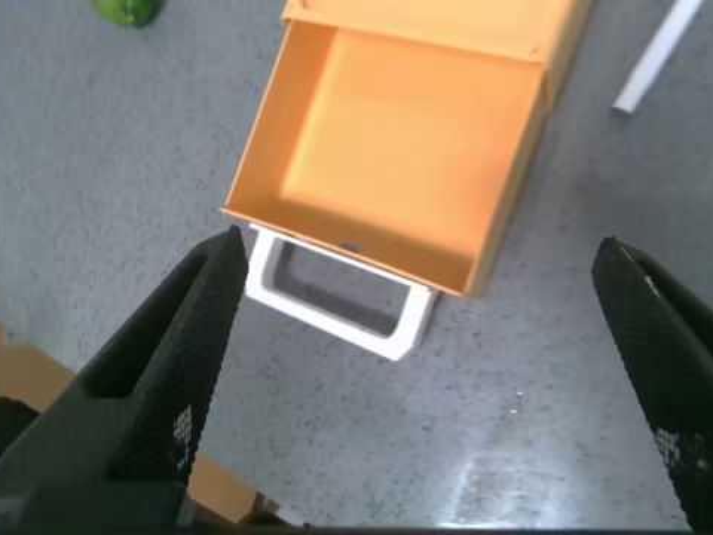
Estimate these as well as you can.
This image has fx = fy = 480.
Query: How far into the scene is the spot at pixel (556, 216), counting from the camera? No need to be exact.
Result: 33 centimeters
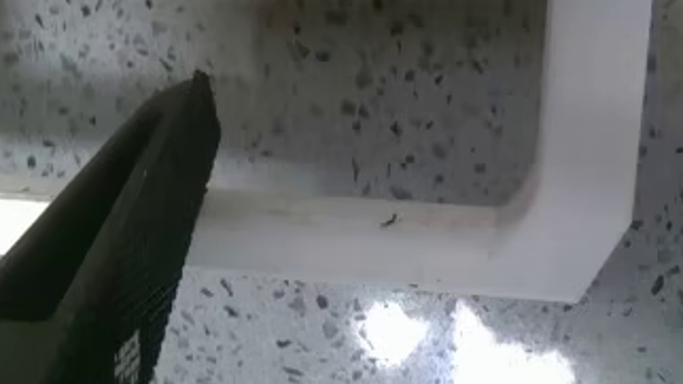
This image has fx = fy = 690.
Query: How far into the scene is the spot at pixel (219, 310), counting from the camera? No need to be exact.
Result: 17 centimeters
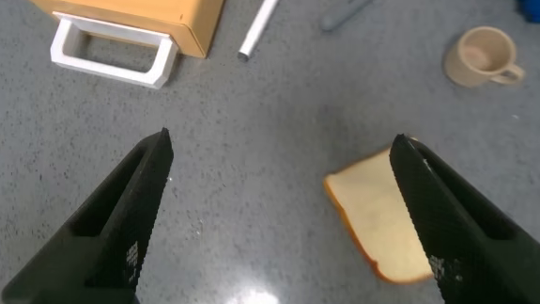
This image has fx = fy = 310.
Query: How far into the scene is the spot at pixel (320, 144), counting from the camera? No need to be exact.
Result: 36 centimeters
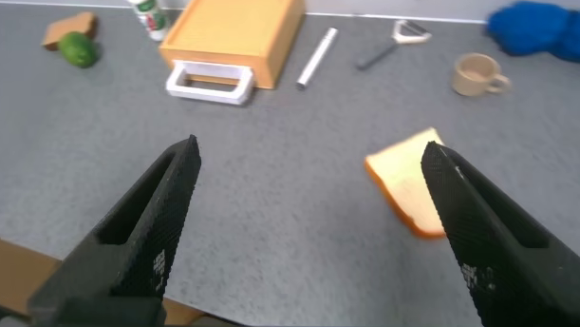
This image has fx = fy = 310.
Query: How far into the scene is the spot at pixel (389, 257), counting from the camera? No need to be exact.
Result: 37 centimeters
